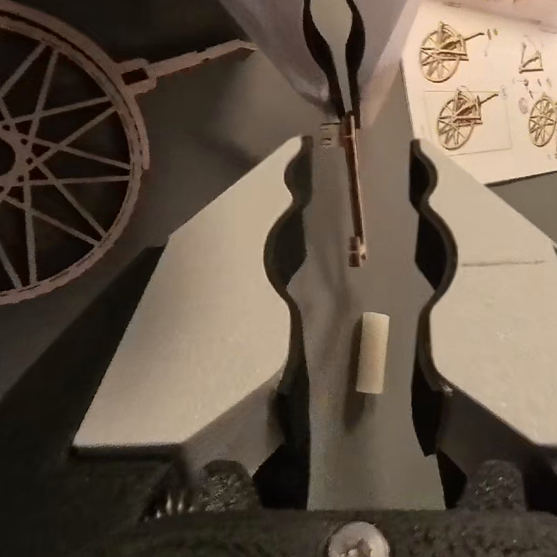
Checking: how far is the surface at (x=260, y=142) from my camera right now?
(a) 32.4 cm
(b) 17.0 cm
b
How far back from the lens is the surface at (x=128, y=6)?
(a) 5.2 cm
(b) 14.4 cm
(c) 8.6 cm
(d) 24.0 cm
b
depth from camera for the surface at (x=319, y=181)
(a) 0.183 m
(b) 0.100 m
a
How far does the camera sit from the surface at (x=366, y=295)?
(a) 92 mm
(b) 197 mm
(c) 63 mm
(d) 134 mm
b
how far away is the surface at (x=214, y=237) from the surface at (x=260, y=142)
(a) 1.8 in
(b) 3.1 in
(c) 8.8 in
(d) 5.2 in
b
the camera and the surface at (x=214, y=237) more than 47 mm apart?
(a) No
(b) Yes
b
